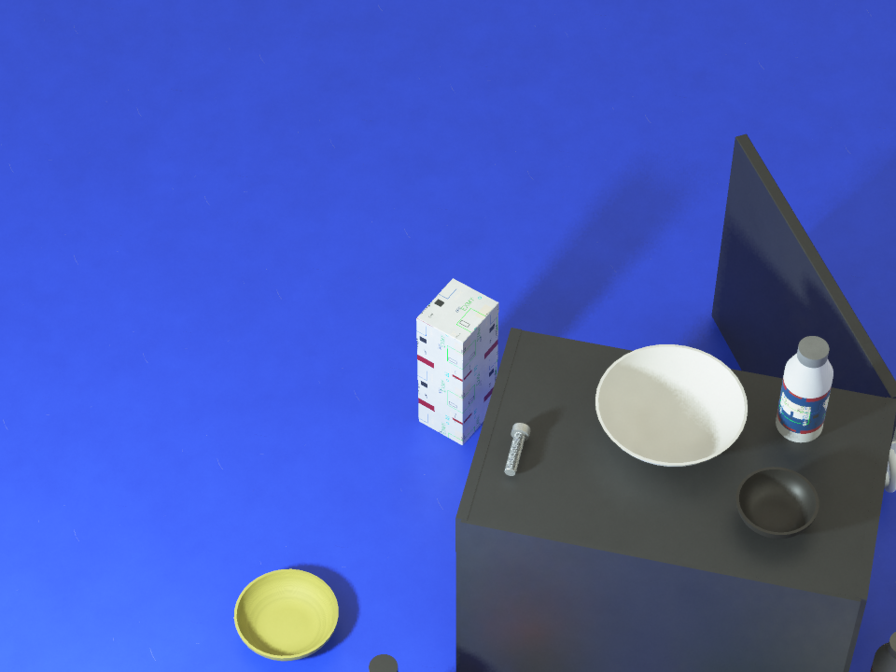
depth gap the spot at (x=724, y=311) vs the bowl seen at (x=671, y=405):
1.4 ft
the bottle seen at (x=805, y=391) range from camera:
7.5 ft
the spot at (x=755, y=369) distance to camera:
9.0 ft
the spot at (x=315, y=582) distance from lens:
8.5 ft
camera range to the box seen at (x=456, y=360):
8.6 ft
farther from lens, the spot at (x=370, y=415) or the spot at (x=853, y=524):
the spot at (x=370, y=415)
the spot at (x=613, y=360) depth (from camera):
7.9 ft
